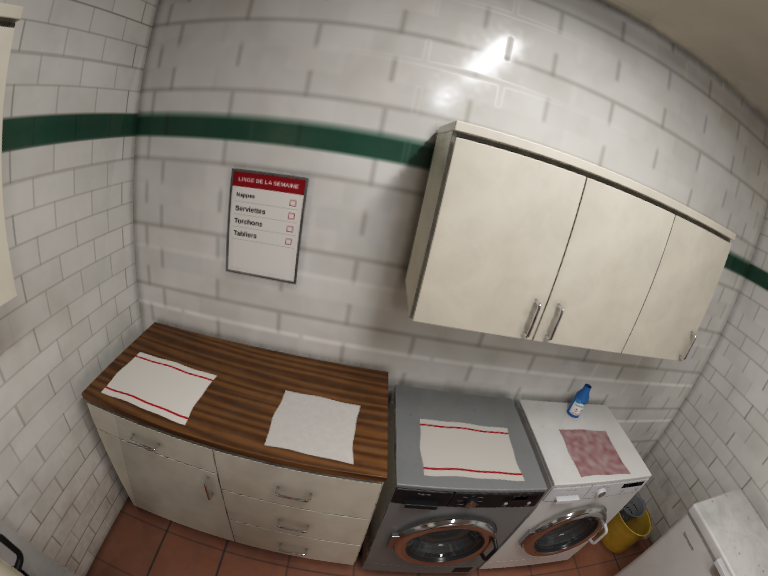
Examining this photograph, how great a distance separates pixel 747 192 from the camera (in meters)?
1.196

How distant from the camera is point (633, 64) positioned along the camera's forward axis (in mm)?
1038

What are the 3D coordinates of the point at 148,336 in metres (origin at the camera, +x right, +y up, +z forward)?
(-1.112, -0.229, 1.418)

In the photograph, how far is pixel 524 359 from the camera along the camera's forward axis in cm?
158.7

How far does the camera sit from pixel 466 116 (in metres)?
1.185

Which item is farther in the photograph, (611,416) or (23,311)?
(611,416)

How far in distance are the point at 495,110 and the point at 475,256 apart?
1.979 feet

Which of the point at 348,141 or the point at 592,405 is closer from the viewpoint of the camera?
the point at 348,141

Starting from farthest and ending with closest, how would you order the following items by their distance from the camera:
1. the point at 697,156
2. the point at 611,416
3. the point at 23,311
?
the point at 611,416 → the point at 697,156 → the point at 23,311

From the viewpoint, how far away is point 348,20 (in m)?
1.045

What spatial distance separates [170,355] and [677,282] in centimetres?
211.1

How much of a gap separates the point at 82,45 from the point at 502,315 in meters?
1.732

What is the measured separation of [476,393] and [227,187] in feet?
4.831

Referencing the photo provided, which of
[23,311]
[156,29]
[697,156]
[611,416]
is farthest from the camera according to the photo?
[611,416]

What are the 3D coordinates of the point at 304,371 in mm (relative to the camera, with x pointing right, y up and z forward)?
(-343, -360, 1482)

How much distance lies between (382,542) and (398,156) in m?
1.584

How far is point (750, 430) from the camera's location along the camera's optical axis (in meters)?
1.128

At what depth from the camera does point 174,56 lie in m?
1.069

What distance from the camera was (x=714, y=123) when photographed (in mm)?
1084

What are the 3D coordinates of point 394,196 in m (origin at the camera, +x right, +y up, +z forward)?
(0.040, 0.344, 1.310)

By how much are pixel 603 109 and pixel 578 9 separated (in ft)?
1.447

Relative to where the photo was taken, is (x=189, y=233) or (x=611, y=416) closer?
(x=189, y=233)

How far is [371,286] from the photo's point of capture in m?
1.453
